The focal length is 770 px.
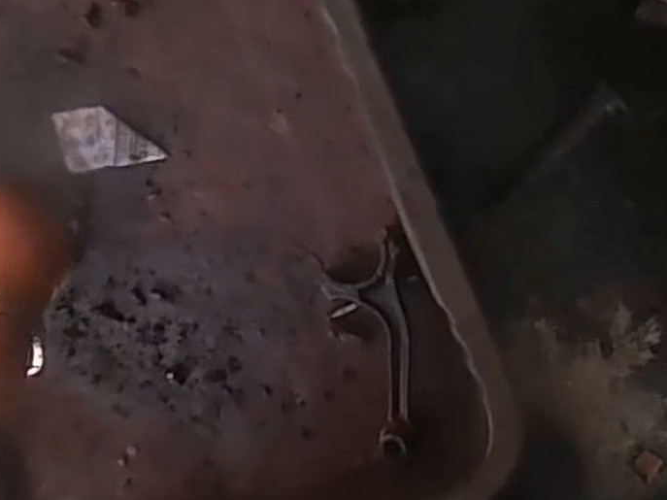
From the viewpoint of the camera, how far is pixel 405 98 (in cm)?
56.0

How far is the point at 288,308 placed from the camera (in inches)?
23.68

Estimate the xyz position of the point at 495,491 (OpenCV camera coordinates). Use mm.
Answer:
(105, 157, 494)

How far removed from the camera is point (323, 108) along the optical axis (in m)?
0.567

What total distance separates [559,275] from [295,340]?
20.9 centimetres

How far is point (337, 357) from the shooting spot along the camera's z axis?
60.2 cm

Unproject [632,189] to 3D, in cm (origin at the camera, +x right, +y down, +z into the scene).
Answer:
(21.6, -4.4, 54.5)

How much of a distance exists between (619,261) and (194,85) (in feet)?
1.114

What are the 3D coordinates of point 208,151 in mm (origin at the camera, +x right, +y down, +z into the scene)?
(-93, -73, 578)

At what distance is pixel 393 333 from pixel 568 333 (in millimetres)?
135

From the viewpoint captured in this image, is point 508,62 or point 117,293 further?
point 117,293

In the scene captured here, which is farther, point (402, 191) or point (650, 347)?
point (650, 347)

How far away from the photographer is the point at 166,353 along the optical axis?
616 mm

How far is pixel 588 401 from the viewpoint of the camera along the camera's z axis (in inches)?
22.95

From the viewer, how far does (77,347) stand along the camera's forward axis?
2.027ft

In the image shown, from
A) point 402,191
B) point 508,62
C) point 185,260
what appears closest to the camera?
point 402,191

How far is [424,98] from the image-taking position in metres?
0.559

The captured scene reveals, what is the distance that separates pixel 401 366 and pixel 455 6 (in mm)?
260

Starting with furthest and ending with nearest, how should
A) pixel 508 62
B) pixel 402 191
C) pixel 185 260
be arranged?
pixel 185 260 → pixel 508 62 → pixel 402 191

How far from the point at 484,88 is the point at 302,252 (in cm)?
18.3

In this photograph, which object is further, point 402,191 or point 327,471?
point 327,471

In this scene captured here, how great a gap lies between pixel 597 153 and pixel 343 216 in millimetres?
190

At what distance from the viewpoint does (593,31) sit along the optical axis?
52.7 centimetres
